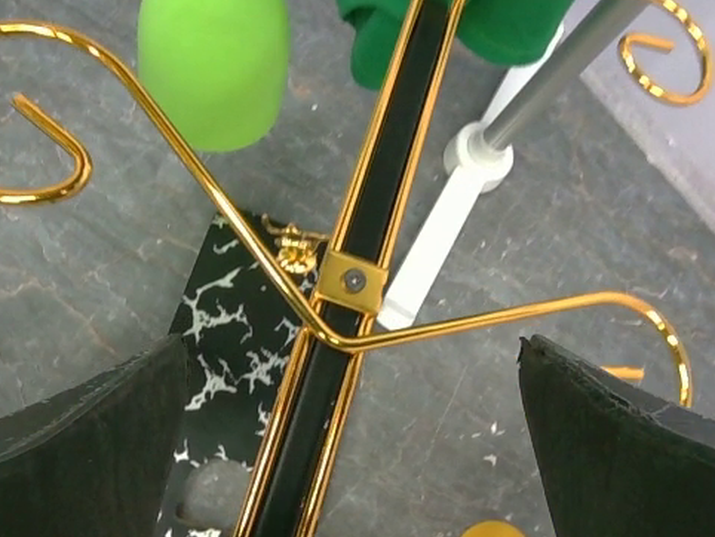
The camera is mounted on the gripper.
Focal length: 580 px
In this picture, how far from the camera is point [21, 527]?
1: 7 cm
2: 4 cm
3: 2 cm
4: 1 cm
1

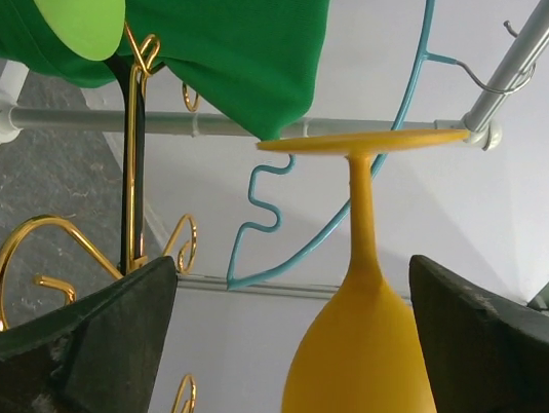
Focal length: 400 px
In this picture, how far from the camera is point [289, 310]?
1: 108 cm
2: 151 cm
1

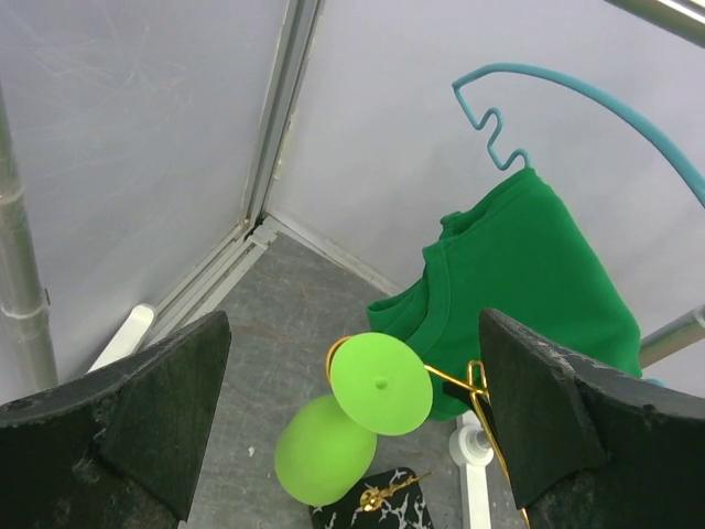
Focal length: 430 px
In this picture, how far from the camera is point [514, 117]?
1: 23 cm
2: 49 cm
2

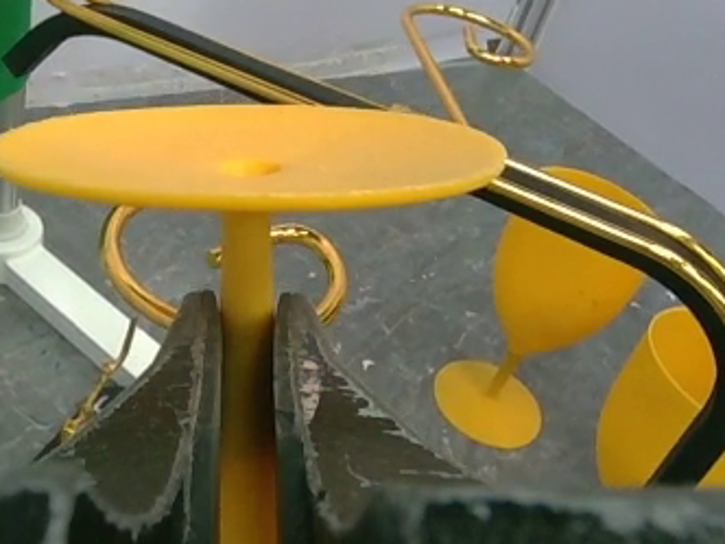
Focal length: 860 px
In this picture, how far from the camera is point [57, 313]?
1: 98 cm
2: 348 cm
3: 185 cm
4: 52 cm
4

